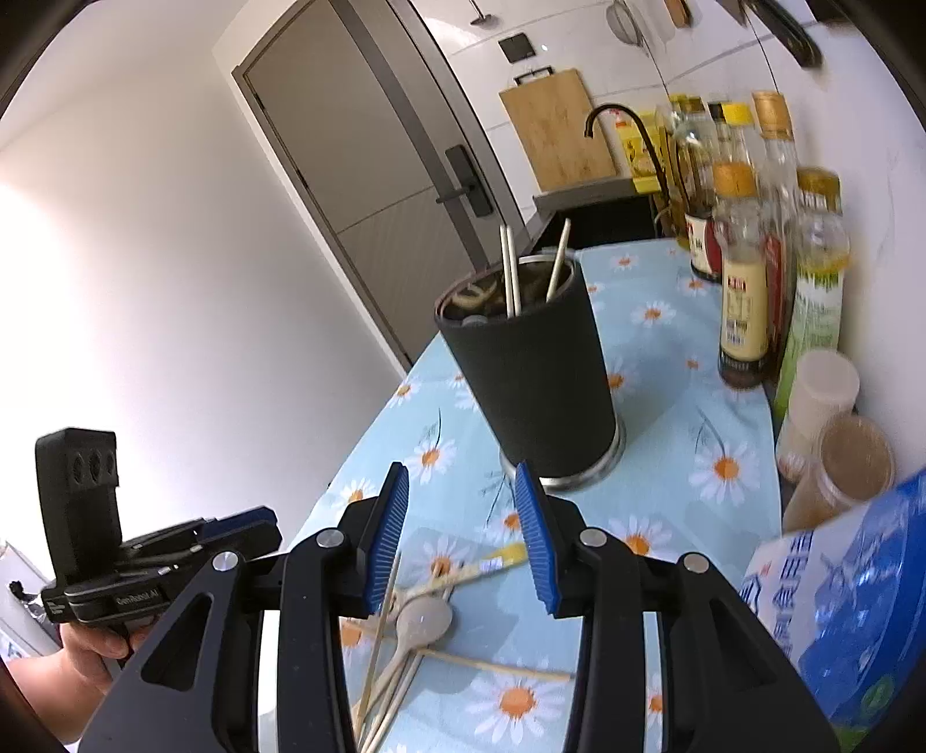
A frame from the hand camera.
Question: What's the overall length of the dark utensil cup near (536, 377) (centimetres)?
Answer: About 19.2 centimetres, I think.

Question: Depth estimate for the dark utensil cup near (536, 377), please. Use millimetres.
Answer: Around 218 millimetres.

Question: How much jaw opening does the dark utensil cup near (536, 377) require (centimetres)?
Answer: About 9.8 centimetres across.

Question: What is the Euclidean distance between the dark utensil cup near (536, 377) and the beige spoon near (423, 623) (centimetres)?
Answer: It comes to 19.6 centimetres.

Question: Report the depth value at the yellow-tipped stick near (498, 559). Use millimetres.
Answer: It's 249 millimetres away.

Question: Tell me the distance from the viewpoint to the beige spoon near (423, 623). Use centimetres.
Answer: Approximately 22.0 centimetres.

